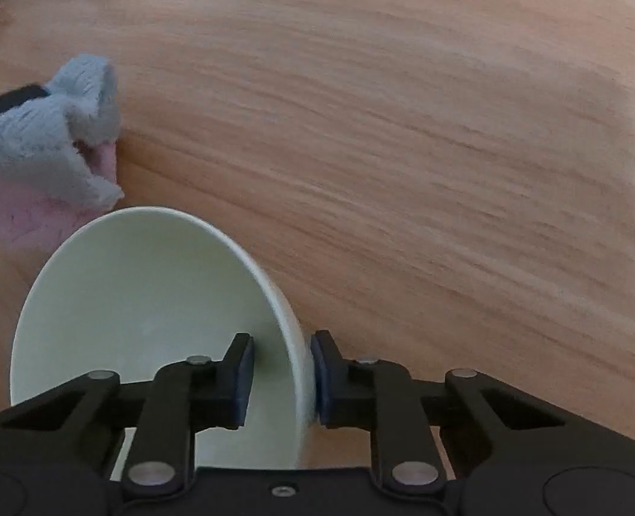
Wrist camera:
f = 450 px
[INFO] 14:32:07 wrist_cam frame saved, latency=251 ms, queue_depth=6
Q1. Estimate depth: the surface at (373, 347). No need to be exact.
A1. 166 mm

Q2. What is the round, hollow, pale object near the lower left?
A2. It is a bowl.

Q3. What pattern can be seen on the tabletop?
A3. It has a streaky light brown wood-grain pattern.

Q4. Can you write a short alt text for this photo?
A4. A black robotic gripper holds the rim of a pale bowl above a wood-grain surface, with fuzzy pink and grey fabric nearby.

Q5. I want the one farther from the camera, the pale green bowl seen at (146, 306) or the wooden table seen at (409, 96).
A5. The wooden table

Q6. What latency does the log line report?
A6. The log line reports a latency of 251 ms.

